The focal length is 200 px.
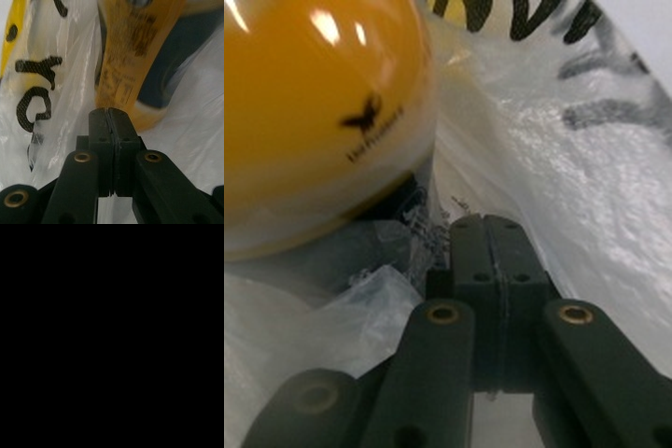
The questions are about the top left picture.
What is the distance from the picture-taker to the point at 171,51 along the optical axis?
0.274ft

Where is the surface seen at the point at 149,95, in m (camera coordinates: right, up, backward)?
(0.020, 0.009, -0.114)

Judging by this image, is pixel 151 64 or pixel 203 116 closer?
pixel 151 64

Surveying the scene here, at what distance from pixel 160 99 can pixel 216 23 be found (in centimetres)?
5.1

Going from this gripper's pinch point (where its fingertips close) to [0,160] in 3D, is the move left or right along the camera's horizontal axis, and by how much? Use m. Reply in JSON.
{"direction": "left", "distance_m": 0.082}

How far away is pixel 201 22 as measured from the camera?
7.2cm

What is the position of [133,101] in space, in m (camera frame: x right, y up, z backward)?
(0.010, 0.005, -0.099)

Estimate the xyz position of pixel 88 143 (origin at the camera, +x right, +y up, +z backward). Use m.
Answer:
(-0.010, -0.013, -0.087)

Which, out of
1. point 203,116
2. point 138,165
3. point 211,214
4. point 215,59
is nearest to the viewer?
point 211,214

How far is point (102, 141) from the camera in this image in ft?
0.263

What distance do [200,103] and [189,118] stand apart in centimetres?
1.8

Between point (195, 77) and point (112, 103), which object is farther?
point (195, 77)

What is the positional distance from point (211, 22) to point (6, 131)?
0.492 ft

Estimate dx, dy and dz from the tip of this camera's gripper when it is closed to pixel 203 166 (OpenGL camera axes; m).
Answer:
(0.071, -0.038, -0.046)

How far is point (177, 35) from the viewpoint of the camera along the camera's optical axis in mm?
75

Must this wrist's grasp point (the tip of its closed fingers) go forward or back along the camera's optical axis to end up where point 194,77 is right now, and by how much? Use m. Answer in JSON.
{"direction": "forward", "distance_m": 0.083}

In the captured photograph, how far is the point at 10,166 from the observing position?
0.142 metres

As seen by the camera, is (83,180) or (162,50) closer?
(83,180)

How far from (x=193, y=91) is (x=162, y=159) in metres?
0.132

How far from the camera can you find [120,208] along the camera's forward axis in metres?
0.134

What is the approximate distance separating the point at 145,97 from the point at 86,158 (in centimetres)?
5.1

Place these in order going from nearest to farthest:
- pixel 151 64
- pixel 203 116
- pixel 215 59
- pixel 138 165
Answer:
pixel 138 165 → pixel 151 64 → pixel 203 116 → pixel 215 59

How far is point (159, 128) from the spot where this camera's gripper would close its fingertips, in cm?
7.2

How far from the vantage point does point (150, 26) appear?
0.074m

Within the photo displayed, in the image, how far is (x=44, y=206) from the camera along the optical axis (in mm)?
59

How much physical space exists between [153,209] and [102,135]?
33 mm

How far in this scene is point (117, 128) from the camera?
87 mm
